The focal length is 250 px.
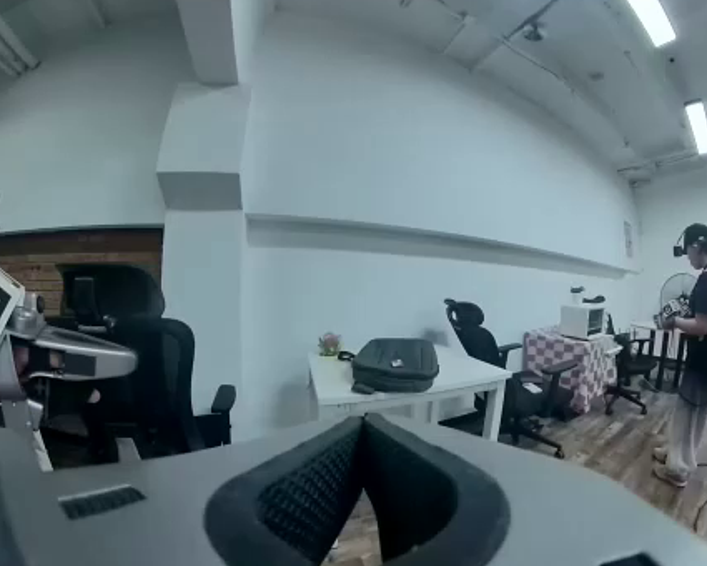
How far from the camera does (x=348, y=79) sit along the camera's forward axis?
1420 mm

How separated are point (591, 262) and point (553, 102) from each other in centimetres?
182.6

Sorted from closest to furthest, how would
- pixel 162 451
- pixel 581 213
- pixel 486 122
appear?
pixel 162 451 → pixel 486 122 → pixel 581 213

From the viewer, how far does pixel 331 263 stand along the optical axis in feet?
5.022

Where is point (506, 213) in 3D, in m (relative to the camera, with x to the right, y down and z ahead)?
(1.196, -0.553, 1.748)

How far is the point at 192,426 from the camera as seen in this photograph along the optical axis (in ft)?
2.278

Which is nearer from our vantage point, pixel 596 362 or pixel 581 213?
pixel 596 362

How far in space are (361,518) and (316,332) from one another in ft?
3.521

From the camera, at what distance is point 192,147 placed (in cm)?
100.6

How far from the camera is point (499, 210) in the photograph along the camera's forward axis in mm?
1727

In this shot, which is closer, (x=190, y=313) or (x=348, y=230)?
(x=190, y=313)

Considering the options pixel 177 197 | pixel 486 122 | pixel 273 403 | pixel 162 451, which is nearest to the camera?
pixel 162 451

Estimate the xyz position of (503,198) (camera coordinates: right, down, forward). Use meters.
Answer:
(1.170, -0.672, 1.743)

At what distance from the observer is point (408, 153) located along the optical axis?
1520 mm

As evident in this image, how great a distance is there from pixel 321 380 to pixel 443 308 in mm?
1159

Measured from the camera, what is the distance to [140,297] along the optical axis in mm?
580

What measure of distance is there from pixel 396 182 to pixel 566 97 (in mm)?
2336

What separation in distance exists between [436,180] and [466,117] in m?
0.713

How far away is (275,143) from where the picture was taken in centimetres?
129.7

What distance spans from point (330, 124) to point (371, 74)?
0.565 m

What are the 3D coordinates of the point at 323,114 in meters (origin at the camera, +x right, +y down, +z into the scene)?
(-0.191, -1.025, 1.372)

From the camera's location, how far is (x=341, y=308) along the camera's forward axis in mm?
1537

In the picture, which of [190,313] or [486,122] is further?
[486,122]
